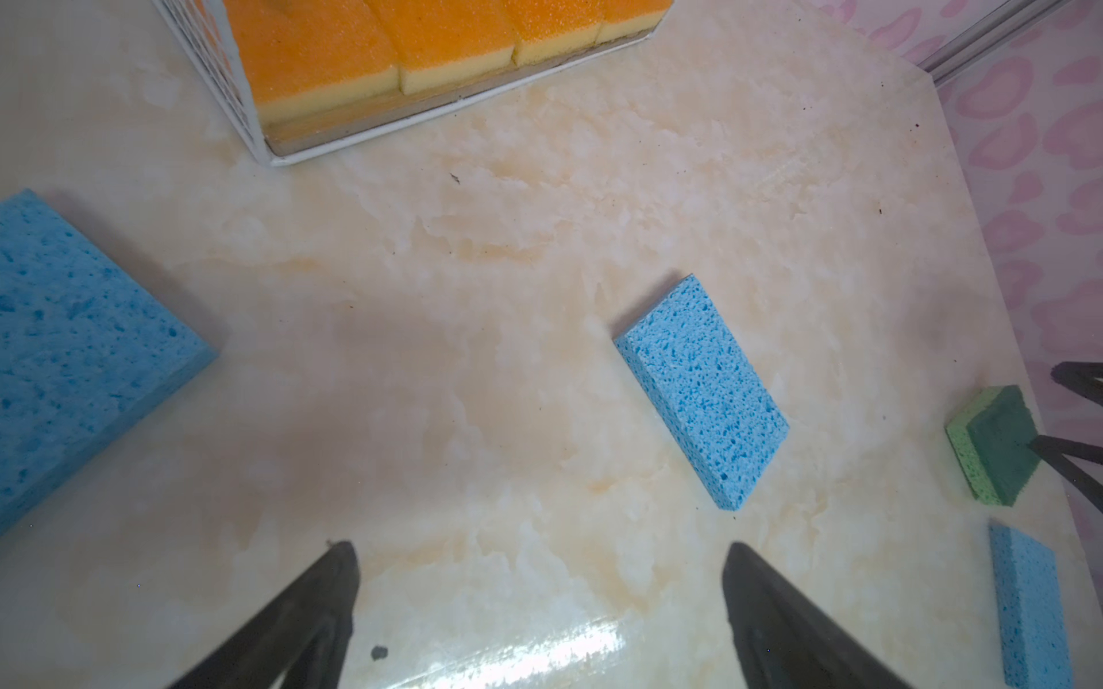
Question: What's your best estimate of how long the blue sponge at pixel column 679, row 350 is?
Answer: about 4.8 inches

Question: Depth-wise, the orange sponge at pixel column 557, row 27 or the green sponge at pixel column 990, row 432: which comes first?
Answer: the orange sponge

